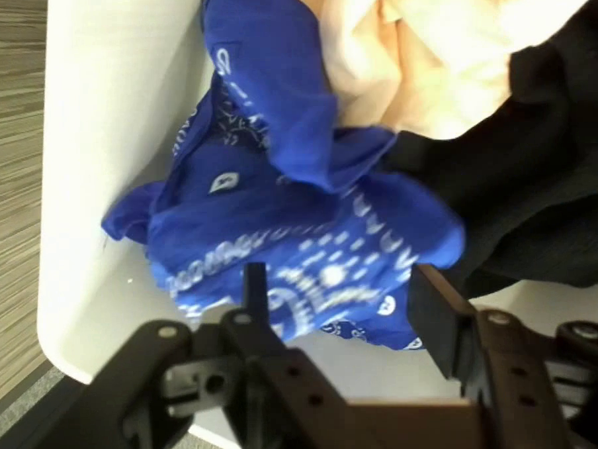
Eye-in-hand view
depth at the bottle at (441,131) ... not found
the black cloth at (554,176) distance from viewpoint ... 22 centimetres
